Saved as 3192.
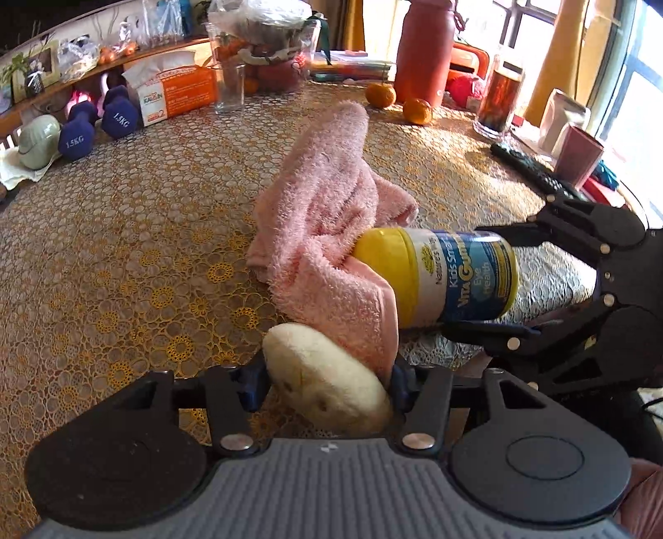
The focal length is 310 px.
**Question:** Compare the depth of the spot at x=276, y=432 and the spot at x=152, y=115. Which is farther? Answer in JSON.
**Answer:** {"answer": "spot at x=152, y=115"}

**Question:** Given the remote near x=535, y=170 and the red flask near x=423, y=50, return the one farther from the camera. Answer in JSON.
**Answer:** {"answer": "red flask"}

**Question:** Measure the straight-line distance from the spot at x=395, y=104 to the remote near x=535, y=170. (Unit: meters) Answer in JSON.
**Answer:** {"answer_m": 0.277}

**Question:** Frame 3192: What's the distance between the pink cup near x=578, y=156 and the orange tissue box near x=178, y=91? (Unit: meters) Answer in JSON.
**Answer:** {"answer_m": 0.629}

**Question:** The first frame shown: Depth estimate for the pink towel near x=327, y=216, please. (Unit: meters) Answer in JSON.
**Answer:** {"answer_m": 0.173}

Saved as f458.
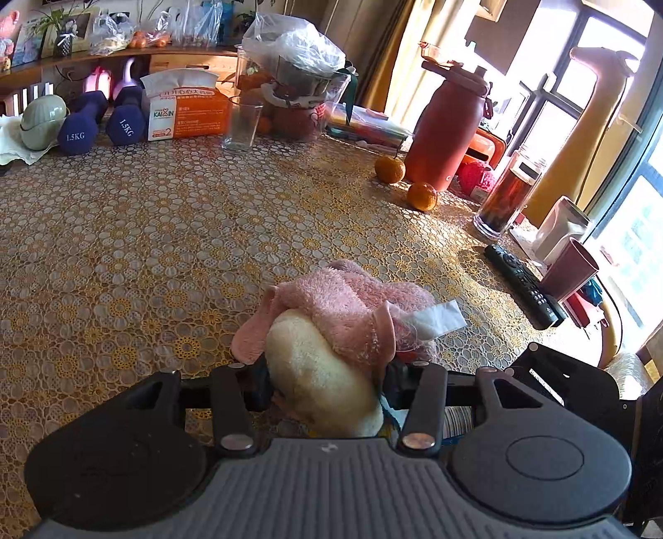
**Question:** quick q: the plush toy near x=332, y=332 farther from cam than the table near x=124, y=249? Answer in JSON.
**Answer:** {"answer": false}

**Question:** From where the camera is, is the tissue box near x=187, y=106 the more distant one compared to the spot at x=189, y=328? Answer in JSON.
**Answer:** {"answer": true}

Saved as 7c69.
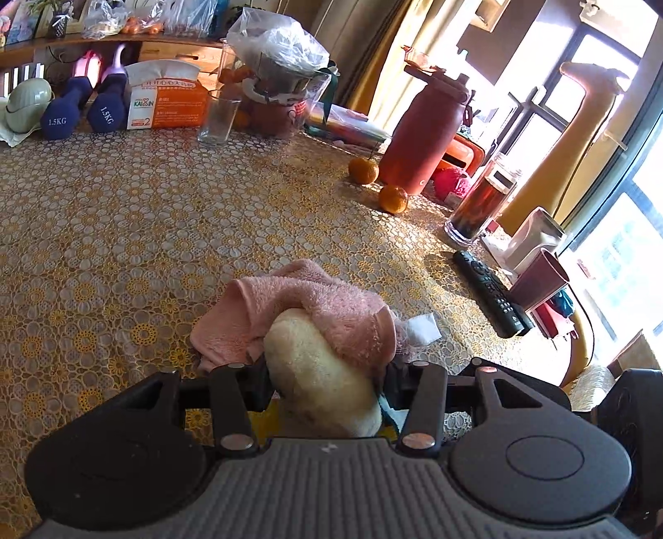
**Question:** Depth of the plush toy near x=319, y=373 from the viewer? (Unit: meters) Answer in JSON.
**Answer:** {"answer_m": 0.104}

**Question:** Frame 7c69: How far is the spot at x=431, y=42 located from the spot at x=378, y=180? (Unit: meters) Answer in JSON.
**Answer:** {"answer_m": 1.404}

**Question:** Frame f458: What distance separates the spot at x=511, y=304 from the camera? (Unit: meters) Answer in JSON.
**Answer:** {"answer_m": 0.372}

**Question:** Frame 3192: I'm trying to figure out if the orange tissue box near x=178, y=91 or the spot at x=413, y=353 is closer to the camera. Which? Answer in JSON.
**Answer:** {"answer": "spot at x=413, y=353"}

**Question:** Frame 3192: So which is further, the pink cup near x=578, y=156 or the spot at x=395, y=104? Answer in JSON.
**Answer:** {"answer": "spot at x=395, y=104"}

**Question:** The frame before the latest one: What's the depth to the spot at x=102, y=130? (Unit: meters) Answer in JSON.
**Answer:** {"answer_m": 0.367}

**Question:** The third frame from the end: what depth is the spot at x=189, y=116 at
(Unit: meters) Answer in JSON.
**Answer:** {"answer_m": 0.406}

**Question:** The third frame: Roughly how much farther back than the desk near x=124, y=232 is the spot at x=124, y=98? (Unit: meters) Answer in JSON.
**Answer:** {"answer_m": 0.083}

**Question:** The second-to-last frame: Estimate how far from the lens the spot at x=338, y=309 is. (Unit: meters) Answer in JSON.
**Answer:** {"answer_m": 0.125}

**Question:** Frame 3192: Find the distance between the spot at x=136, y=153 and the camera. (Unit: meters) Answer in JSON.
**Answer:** {"answer_m": 0.330}

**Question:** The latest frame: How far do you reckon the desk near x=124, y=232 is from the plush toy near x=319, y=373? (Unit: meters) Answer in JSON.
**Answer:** {"answer_m": 0.245}

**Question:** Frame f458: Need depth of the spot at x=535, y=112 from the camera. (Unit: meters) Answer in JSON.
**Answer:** {"answer_m": 2.054}

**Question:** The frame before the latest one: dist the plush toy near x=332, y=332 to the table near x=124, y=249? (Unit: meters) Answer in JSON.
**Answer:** {"answer_m": 0.226}

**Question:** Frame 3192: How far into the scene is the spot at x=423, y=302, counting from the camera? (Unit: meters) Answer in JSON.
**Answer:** {"answer_m": 0.162}

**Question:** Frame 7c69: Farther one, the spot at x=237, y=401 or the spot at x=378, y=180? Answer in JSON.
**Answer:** {"answer": "spot at x=378, y=180"}

